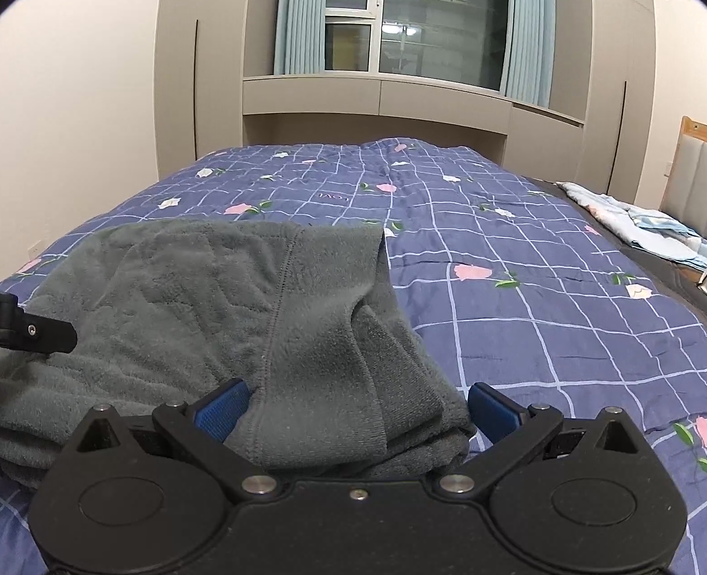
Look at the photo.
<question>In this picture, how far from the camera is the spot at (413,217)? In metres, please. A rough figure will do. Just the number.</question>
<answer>0.50</answer>
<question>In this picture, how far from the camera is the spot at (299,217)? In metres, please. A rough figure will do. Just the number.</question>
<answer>0.48</answer>
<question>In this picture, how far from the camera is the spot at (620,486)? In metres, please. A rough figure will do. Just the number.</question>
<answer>0.04</answer>
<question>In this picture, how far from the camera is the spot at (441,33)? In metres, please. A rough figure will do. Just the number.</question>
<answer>1.89</answer>
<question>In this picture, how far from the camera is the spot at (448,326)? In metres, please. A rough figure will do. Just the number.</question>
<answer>0.25</answer>
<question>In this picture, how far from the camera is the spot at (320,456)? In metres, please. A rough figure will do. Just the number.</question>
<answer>0.12</answer>
